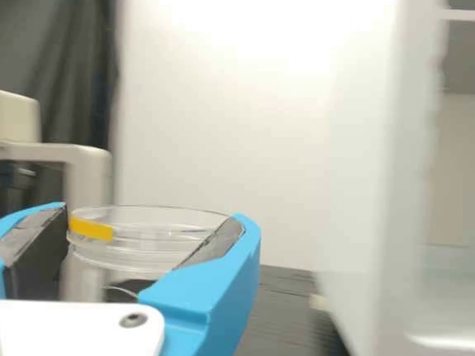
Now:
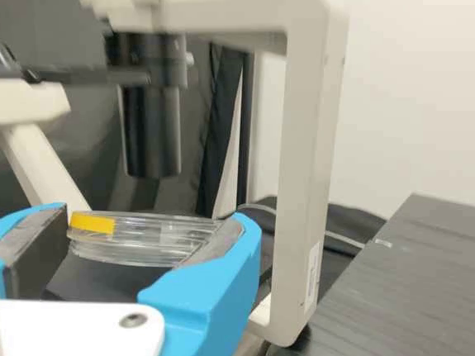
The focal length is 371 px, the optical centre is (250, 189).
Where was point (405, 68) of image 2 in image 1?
[226, 174]
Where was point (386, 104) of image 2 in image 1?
[216, 200]
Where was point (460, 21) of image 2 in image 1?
[256, 143]
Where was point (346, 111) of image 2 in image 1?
[189, 206]
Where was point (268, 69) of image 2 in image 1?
[127, 176]
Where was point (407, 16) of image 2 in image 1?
[223, 140]
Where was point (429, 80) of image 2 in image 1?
[243, 182]
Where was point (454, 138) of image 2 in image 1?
[264, 222]
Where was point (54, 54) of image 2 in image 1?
out of view
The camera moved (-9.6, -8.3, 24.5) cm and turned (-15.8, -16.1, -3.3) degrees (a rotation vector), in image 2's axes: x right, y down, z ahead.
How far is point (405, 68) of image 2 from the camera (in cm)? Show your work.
Same point in image 1: (226, 174)
Lens distortion: small
Without the rotation = (226, 174) rotated by (15.8, 16.1, 3.3) degrees = (338, 67)
Shift in x = 338 - 405 = -67 px
Pixels from centre = 338 - 250 = 88 px
Depth = (focal length × move right - pixels from centre × move ahead) / shift = (371 × (-9.6) - 88 × 24.5) / (-67) = (-3561.6 - 2156) / (-67) = -5717.6 / (-67) = 85.3 cm
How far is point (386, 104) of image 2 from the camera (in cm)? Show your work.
Same point in image 1: (216, 200)
Lens distortion: small
Without the rotation = (216, 200) rotated by (15.8, 16.1, 3.3) degrees = (325, 96)
Shift in x = 325 - 386 = -61 px
Pixels from centre = 325 - 250 = 75 px
Depth = (focal length × move right - pixels from centre × move ahead) / shift = (371 × (-9.6) - 75 × 24.5) / (-61) = (-3561.6 - 1837.5) / (-61) = -5399.1 / (-61) = 88.5 cm
